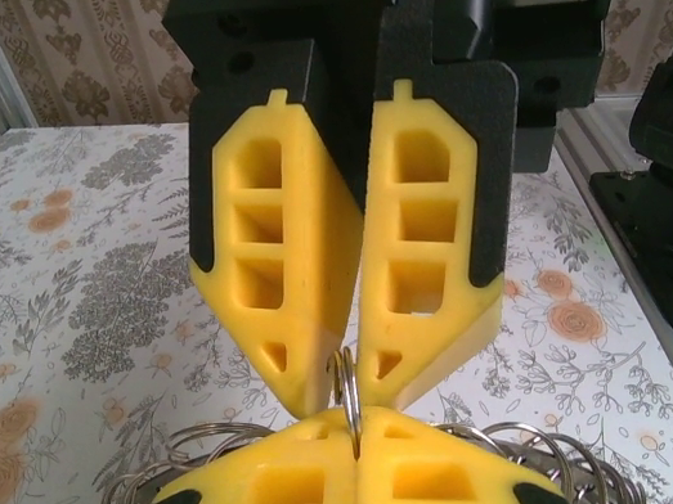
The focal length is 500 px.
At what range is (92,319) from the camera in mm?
400

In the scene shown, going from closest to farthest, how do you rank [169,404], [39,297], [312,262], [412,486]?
[412,486]
[312,262]
[169,404]
[39,297]

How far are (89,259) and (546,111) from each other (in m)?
0.44

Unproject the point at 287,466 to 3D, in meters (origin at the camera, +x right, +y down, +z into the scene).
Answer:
(-0.007, 0.031, 0.072)

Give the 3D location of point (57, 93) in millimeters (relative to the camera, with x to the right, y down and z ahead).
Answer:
(-399, -227, 715)

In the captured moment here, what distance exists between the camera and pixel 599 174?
49.4cm

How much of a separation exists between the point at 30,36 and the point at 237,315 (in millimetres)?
744

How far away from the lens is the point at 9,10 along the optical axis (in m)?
0.64

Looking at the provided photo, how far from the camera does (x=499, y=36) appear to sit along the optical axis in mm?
118

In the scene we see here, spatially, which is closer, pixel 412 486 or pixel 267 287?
pixel 412 486

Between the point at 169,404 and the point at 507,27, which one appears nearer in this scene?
the point at 507,27

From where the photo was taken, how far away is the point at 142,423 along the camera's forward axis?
0.33m

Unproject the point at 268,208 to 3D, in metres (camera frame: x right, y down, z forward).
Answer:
(-0.014, -0.009, 0.103)

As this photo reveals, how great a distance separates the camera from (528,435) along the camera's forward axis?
0.30 m

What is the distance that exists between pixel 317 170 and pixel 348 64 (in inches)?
1.10

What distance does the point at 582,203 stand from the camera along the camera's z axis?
1.548 feet

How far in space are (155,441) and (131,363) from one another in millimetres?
71

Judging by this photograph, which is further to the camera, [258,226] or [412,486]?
[258,226]

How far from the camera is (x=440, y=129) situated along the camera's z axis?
9.0cm

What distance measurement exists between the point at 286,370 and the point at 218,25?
76mm

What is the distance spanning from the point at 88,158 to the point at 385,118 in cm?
60.8

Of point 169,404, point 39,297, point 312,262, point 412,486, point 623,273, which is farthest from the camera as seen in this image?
point 39,297

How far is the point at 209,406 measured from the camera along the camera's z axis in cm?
33.1
